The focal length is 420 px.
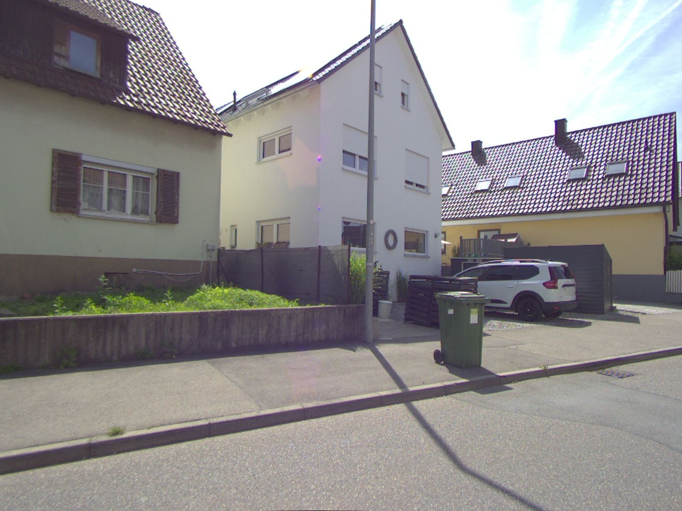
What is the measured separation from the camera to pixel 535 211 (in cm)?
2024

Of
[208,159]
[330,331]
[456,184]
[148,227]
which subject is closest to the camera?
[330,331]

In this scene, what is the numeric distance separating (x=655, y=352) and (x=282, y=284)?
7527 millimetres

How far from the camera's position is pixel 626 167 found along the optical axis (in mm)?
19435

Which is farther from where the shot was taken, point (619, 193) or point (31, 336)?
point (619, 193)

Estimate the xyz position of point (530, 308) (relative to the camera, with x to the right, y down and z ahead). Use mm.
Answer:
(5219, 1422, 11903)

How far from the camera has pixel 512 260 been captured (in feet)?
41.2

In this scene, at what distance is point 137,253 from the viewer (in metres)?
10.1

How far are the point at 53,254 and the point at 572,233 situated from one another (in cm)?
2009

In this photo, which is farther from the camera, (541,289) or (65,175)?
(541,289)

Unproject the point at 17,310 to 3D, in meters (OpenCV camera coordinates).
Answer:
(-5.48, 0.90, 6.81)

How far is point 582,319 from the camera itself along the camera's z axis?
11630mm

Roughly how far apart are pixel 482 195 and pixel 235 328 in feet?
61.6

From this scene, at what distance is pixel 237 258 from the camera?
11.1m

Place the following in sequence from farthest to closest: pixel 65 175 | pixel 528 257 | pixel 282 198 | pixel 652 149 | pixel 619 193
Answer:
1. pixel 652 149
2. pixel 619 193
3. pixel 282 198
4. pixel 528 257
5. pixel 65 175

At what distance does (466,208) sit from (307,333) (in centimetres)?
1701

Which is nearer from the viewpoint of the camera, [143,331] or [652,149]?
[143,331]

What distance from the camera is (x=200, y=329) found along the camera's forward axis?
21.9ft

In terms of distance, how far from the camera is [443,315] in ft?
21.2

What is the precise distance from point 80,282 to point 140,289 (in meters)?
1.27

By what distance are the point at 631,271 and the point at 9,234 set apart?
70.7ft

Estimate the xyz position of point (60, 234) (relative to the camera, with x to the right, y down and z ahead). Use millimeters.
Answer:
(-6163, -436, 8893)

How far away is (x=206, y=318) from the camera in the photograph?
6791 millimetres
